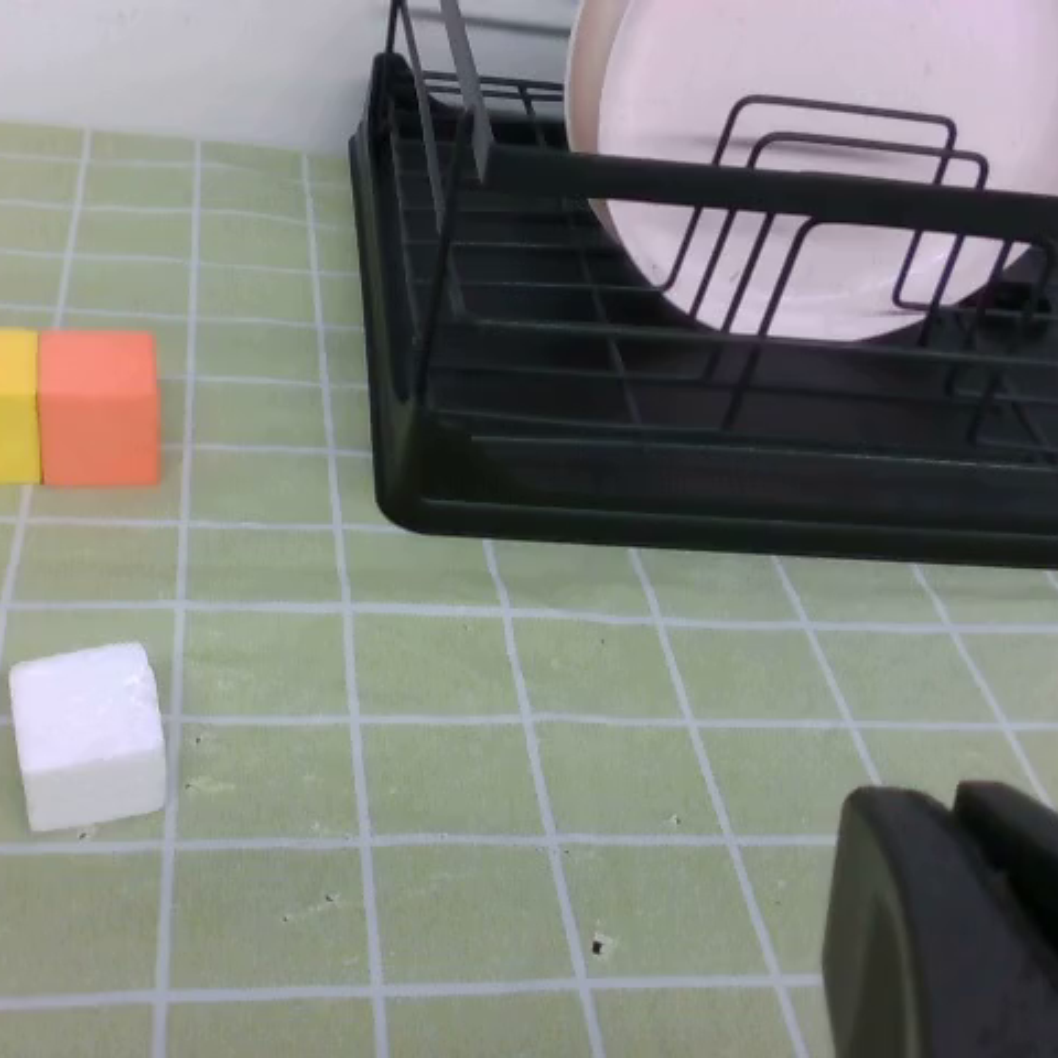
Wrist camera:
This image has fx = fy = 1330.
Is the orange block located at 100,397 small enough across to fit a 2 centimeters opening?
no
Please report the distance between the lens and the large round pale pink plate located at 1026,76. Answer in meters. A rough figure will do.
0.50 meters
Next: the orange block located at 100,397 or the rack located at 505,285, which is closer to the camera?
the orange block
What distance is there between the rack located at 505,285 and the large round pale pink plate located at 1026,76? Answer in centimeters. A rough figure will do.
21 centimeters
